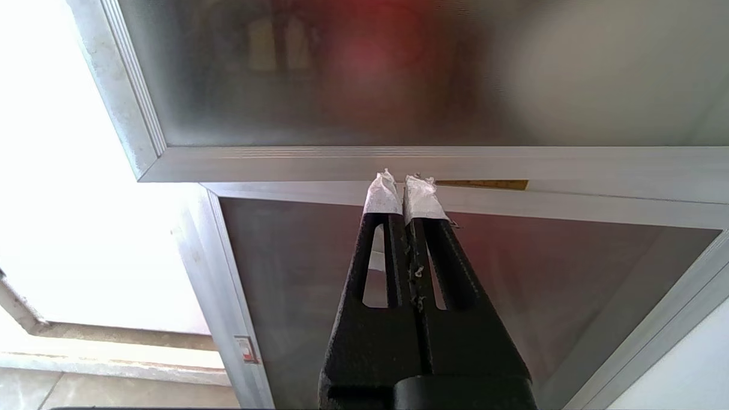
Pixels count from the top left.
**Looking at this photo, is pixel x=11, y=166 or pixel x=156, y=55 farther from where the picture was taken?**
pixel x=11, y=166

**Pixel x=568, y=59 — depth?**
approximately 31.7cm

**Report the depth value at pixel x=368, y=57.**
approximately 32.2cm

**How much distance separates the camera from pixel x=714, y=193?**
approximately 37.4cm

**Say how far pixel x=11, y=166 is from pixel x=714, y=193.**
approximately 102.8cm

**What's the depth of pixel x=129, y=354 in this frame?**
approximately 104.8cm

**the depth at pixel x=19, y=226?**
approximately 79.5cm

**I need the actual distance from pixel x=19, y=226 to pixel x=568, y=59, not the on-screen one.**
approximately 101.7cm

